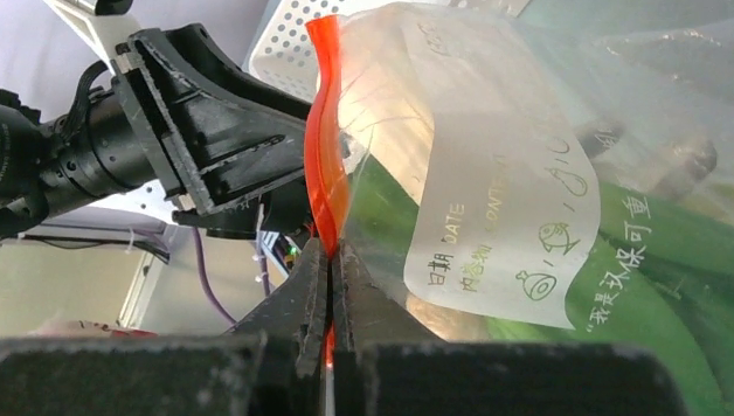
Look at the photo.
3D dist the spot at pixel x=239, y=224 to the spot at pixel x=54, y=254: 0.454 metres
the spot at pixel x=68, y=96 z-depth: 0.659 metres
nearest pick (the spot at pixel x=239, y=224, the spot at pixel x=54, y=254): The spot at pixel x=239, y=224
